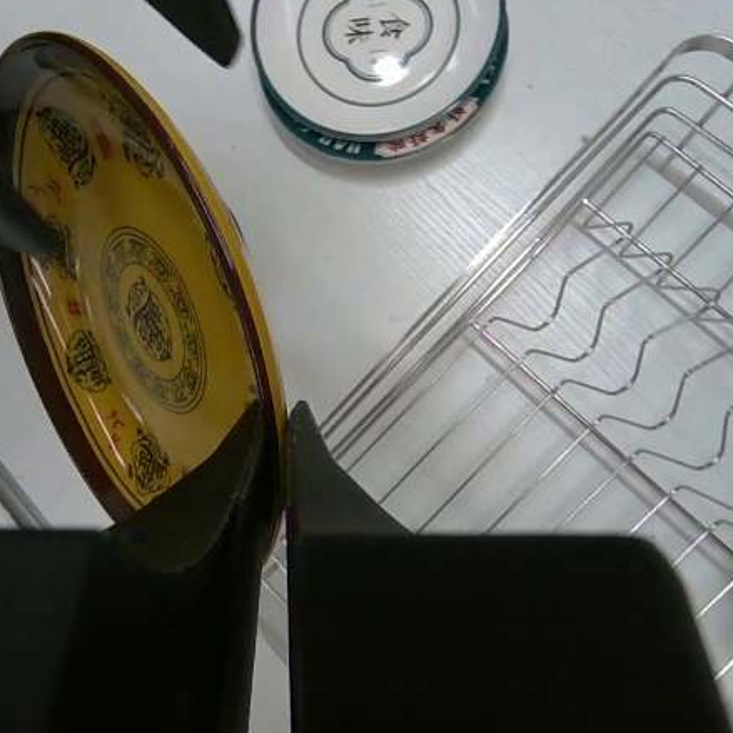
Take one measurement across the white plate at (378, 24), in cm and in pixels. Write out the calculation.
Real span ~ 17.4 cm
Edge pixels: (252, 35), (496, 35)
Span in the image = 496 - 252 = 244 px
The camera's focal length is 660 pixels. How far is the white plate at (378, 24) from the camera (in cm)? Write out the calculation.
Distance = focal length * real span / span in the image = 660 * 17.4 / 244 = 47.1 cm
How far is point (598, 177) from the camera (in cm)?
44.9
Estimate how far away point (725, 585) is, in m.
0.407
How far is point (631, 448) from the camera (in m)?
0.427
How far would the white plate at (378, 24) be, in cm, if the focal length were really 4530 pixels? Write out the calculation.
Distance = focal length * real span / span in the image = 4530 * 17.4 / 244 = 323.0 cm
